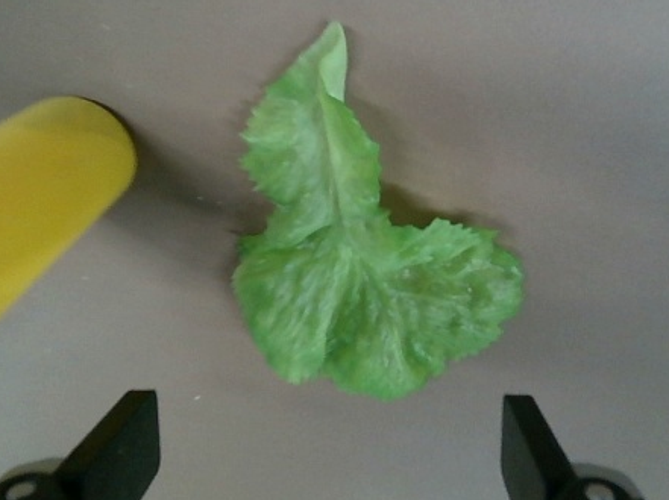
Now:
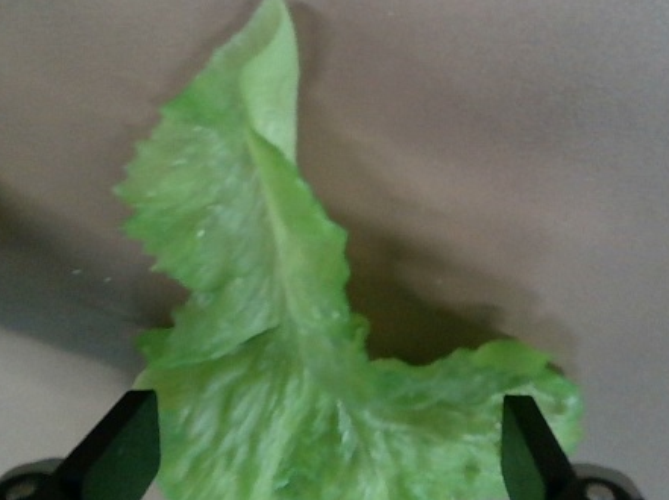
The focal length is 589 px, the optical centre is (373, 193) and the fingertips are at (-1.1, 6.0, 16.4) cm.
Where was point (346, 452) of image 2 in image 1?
[372, 315]
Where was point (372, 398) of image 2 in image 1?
[390, 269]
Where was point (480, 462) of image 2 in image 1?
[460, 317]
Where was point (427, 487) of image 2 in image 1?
[424, 345]
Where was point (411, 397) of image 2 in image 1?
[415, 268]
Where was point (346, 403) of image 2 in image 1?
[372, 279]
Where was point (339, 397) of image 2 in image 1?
[367, 275]
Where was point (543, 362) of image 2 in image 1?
[497, 244]
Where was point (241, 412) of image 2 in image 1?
[307, 283]
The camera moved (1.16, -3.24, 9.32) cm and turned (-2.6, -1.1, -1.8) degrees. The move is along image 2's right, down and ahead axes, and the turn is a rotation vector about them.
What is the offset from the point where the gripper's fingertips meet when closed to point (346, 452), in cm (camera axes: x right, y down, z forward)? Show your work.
In image 1: (372, 315)
Lens distortion: small
Corrected for the turn = (372, 315) rotated by (2.6, 1.1, 1.8) degrees = (380, 287)
Disparity in y = 287 − 452 = -165 px
Pixels from centre = 287 − 193 = 94 px
Depth = (focal length × move down − pixels from centre × move ahead) / disparity = (589 × (-3.24) − 94 × 9.32) / (-165) = (-1908.36 − 876.08) / (-165) = -2784.44 / (-165) = 16.9 cm
Right of the camera = (x − centre x) × depth / focal length = (346 − 373) × 16.9 / 589 = -0.8 cm
Down from the camera = (y − centre y) × depth / focal length = (452 − 193) × 16.9 / 589 = 7.4 cm
From the fingertips = (right, down, depth) − fingertips = (-0.8, 7.4, 16.9) − (-1.1, 6.0, 16.4) = (0.3, 1.4, 0.5) cm
Would closing now pinch that exact spot? maybe
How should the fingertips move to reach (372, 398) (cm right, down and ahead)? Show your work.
In image 1: (390, 269)
Lens distortion: small
Corrected for the turn = (390, 269) rotated by (2.6, 1.1, 1.8) degrees = (399, 243)
Disparity in y = 243 − 398 = -155 px
Pixels from centre = 243 − 193 = 50 px
Depth = (focal length × move down − pixels from centre × move ahead) / disparity = (589 × (-3.24) − 50 × 9.32) / (-155) = (-1908.36 − 466) / (-155) = -2374.36 / (-155) = 15.3 cm
Right of the camera = (x − centre x) × depth / focal length = (372 − 373) × 15.3 / 589 = 0.0 cm
Down from the camera = (y − centre y) × depth / focal length = (398 − 193) × 15.3 / 589 = 5.3 cm
From the fingertips = (right, down, depth) − fingertips = (0.0, 5.3, 15.3) − (-1.1, 6.0, 16.4) = (1.1, -0.7, -1.1) cm
Would closing now pinch that exact spot? yes
